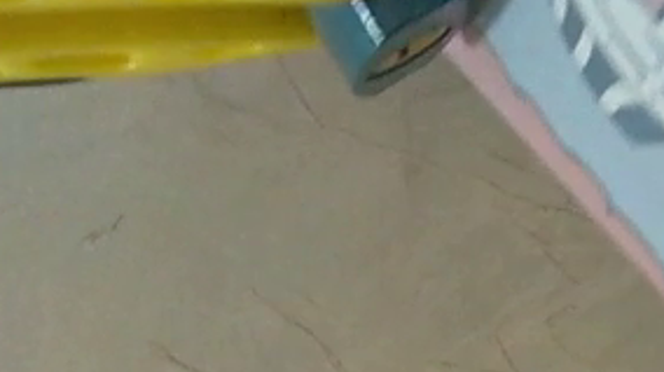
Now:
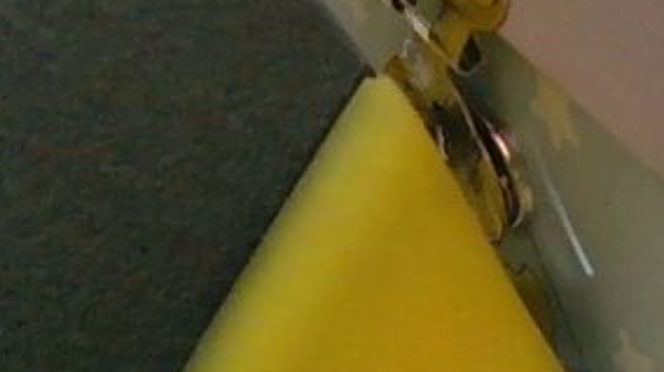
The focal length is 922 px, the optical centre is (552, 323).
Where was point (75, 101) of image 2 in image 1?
out of view
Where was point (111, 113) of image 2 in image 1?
out of view
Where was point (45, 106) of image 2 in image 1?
out of view
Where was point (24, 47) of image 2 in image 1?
out of view
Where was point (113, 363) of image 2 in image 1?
out of view
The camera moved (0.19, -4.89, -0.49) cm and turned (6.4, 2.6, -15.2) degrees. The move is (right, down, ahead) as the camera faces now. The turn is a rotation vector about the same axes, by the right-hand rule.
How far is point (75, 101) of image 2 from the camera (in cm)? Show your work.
Same point in image 1: out of view, so can't triangulate
Depth by eye ≈ 4.6 cm
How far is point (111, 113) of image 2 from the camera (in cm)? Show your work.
Same point in image 1: out of view, so can't triangulate
Depth by eye ≈ 4.7 cm
